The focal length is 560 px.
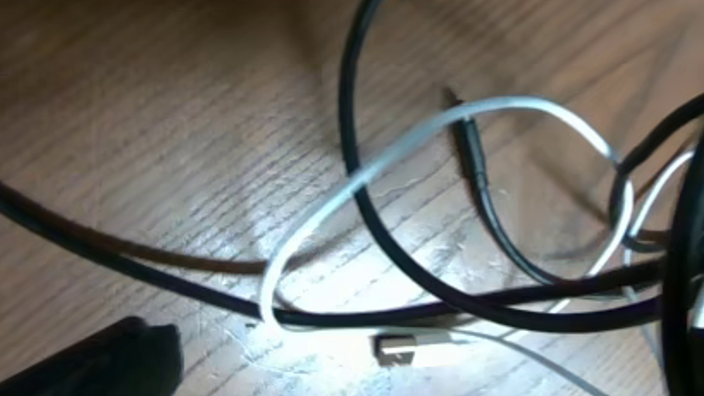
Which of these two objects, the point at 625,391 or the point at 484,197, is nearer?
the point at 484,197

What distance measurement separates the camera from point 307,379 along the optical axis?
204mm

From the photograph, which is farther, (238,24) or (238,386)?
(238,386)

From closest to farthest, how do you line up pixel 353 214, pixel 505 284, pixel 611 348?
1. pixel 353 214
2. pixel 505 284
3. pixel 611 348

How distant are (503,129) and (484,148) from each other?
0.40 inches

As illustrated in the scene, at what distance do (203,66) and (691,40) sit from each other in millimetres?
189

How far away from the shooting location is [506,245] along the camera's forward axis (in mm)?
209

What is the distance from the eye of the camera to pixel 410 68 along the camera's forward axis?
18.3 cm

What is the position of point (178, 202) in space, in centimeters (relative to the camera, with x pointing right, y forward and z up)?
(-5.1, 17.7, -0.1)

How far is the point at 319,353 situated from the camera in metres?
0.202

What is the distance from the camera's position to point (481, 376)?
22.4 centimetres

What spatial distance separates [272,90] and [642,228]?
0.539ft

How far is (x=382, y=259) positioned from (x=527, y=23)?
9.8 cm

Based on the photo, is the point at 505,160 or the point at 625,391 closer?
the point at 505,160

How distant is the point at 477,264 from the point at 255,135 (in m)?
0.095

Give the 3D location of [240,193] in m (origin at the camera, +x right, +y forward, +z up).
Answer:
(-0.034, 0.180, 0.002)

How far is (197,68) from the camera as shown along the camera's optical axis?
16.7 centimetres

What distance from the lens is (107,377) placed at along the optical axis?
0.083 m

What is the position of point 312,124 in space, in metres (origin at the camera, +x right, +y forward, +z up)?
(-0.012, 0.180, 0.023)

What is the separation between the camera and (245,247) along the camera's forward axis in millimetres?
185

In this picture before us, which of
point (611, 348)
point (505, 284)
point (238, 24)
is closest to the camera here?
point (238, 24)

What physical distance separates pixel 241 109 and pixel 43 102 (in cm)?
5.1

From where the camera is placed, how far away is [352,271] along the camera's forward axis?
197mm
